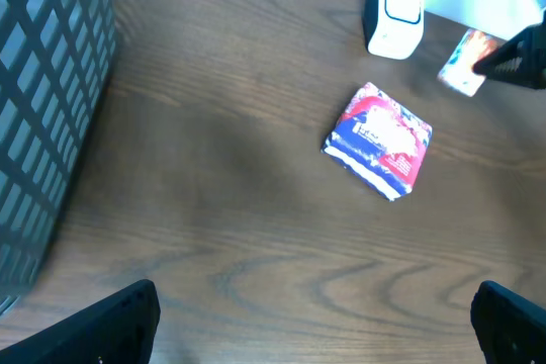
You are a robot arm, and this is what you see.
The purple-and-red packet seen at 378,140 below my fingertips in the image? no
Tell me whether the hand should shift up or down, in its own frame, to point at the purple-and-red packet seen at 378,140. down
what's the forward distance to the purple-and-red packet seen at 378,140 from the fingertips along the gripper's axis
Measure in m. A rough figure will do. ~0.37 metres
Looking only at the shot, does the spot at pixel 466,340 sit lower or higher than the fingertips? lower
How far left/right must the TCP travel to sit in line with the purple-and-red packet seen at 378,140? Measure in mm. right: 91 millimetres
